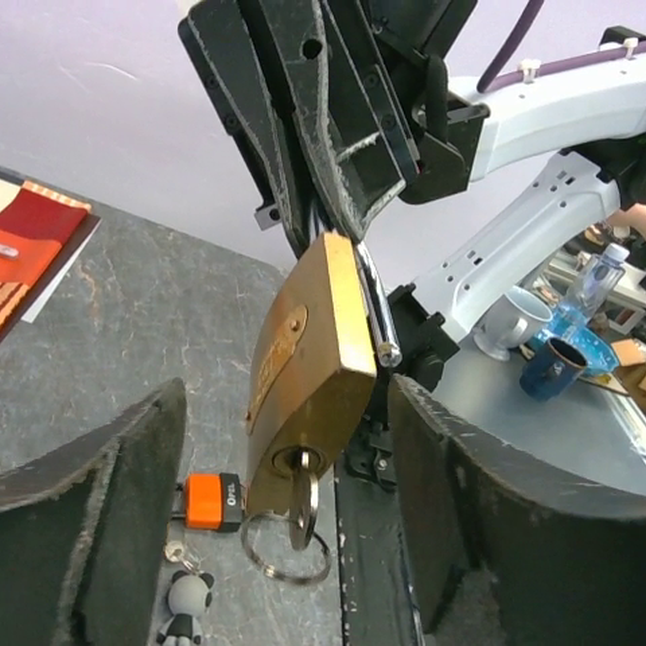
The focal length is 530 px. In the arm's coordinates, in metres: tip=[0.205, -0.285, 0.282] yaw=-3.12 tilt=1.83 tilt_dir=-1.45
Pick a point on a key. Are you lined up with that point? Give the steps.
Key: at (302, 509)
Where the gripper would land if lowered vertically: (287, 390)
Error right in the image ≈ 0.005 m
Error up in the image ≈ -0.037 m
Image right, in the arm's axes = (cos(yaw), sin(yaw)) = (cos(-3.12), sin(-3.12)) = (-1.000, -0.022)
Image up, in the arm's axes = (-sin(yaw), cos(yaw)) = (0.022, -1.000)
Move = error right × image right + error up × image up = 0.005 × (-1.000, -0.022) + (-0.037) × (0.022, -1.000) = (-0.006, 0.037) m
Target = tip + move = (0.205, -0.285) + (-0.006, 0.037) = (0.199, -0.248) m
Length of the move = √((-0.006)² + 0.037²) = 0.037 m
Lined up (within 0.02 m)? 0.037 ≥ 0.02, so no
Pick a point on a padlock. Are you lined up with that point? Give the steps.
Padlock: at (306, 355)
Where the gripper would land if lowered vertically: (287, 390)
Error right in the image ≈ -0.004 m
Error up in the image ≈ -0.018 m, ignoring height (the point only appears above the landing spot because of the viewpoint)
Image right, in the arm's axes = (cos(yaw), sin(yaw)) = (cos(-3.12), sin(-3.12)) = (-1.000, -0.022)
Image up, in the arm's axes = (-sin(yaw), cos(yaw)) = (0.022, -1.000)
Move = error right × image right + error up × image up = -0.004 × (-1.000, -0.022) + (-0.018) × (0.022, -1.000) = (0.004, 0.018) m
Target = tip + move = (0.205, -0.285) + (0.004, 0.018) = (0.209, -0.267) m
Length of the move = √(0.004² + 0.018²) = 0.018 m
Lined up (within 0.02 m)? 0.018 < 0.02, so yes
